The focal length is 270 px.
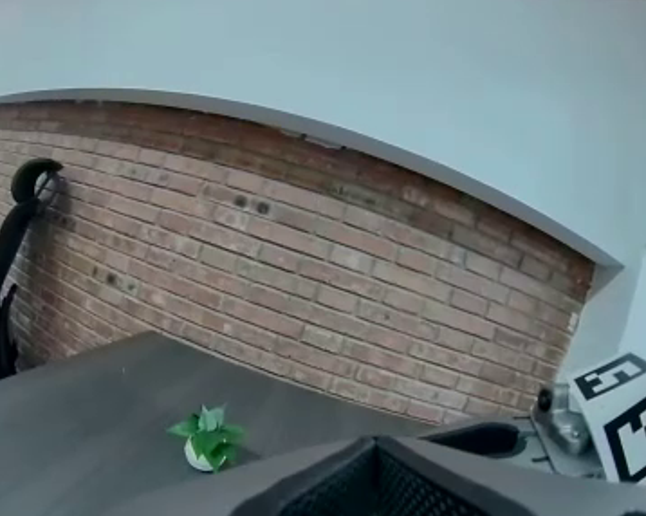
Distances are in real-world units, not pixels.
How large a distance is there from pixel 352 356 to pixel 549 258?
68.5 centimetres

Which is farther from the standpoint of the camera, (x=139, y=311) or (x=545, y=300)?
(x=139, y=311)

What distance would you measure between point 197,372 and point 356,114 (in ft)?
2.429

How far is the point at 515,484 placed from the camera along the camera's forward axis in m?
0.048

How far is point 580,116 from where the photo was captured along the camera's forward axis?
56.2 cm

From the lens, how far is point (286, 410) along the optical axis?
1.906ft

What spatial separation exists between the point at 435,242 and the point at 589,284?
57.8 centimetres

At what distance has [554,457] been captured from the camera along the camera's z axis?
0.341 ft

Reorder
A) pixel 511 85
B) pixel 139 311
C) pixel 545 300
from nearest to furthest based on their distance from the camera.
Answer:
pixel 511 85 → pixel 545 300 → pixel 139 311

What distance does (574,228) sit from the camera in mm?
546

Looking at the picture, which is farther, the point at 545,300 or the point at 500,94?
the point at 545,300

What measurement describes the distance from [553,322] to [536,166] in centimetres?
48.7

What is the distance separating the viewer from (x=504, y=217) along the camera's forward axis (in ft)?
2.304

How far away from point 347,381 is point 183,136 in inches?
35.87

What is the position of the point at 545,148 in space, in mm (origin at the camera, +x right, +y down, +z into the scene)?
(571, -317, 569)

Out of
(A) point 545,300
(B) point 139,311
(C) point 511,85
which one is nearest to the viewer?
(C) point 511,85

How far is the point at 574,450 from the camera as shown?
0.324ft

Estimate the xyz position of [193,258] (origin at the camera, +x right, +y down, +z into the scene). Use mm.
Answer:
(-383, -4, 798)

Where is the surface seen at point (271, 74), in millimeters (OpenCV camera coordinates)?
(-144, -477, 668)

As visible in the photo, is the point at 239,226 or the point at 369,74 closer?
the point at 369,74

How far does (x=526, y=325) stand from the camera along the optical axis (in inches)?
26.35

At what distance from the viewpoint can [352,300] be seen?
0.736 metres

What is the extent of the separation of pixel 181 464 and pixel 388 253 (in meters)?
0.656
